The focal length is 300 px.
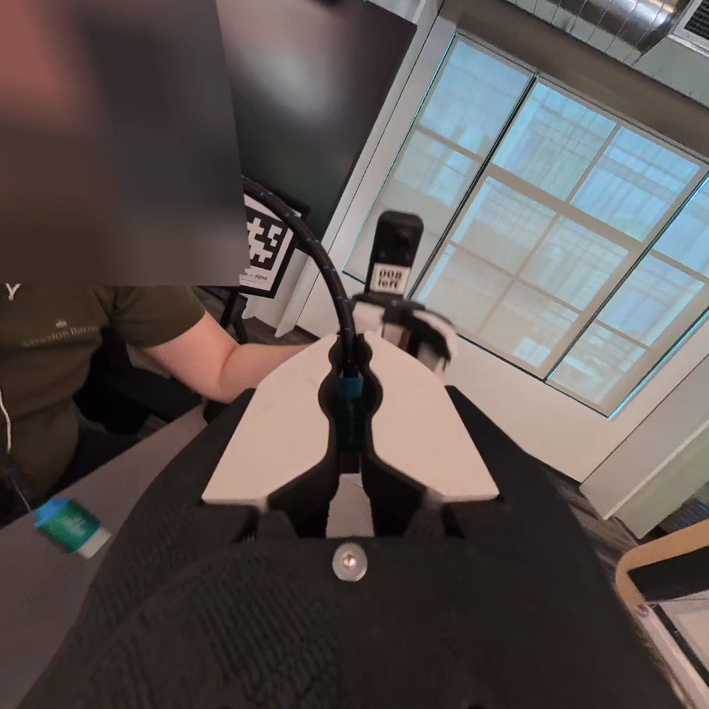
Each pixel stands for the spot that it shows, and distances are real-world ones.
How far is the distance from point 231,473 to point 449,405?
6.1cm

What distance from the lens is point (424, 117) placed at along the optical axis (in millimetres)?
2539

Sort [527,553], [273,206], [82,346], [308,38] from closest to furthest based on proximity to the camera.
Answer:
[527,553]
[273,206]
[82,346]
[308,38]

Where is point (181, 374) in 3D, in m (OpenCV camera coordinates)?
(-0.271, 0.032, 0.465)

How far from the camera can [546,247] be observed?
8.684 feet

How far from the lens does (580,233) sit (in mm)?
2578

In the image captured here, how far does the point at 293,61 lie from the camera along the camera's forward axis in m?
1.245

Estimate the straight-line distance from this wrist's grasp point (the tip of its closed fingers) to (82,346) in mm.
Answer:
385

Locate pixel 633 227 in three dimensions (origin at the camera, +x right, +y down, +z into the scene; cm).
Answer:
(234.8, -107.1, 250.3)

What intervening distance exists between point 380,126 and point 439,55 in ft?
2.210

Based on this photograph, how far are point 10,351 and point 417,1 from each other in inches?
125.83

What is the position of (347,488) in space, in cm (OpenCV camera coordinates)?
(-1.1, 21.0, 46.6)

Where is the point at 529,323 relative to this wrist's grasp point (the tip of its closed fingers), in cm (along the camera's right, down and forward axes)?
(166.0, -28.5, 267.8)

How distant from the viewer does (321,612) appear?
0.045 meters

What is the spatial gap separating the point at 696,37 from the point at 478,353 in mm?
2167

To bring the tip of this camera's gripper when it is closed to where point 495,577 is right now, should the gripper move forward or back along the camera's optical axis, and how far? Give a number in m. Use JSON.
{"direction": "back", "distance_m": 0.097}

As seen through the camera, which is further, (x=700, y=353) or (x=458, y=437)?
(x=700, y=353)

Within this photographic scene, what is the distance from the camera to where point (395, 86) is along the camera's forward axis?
2.342 metres

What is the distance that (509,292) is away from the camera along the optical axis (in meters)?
2.785

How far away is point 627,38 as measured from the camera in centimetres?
165.6

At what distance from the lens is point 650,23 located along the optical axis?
1569 mm

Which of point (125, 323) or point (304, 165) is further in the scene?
point (304, 165)

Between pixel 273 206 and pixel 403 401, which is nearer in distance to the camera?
pixel 403 401

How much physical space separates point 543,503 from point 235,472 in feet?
0.224

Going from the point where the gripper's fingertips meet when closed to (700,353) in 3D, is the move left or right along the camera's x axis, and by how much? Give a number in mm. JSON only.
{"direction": "right", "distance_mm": 2987}

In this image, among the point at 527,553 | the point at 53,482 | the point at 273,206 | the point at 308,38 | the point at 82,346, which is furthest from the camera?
the point at 308,38

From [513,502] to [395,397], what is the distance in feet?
0.131
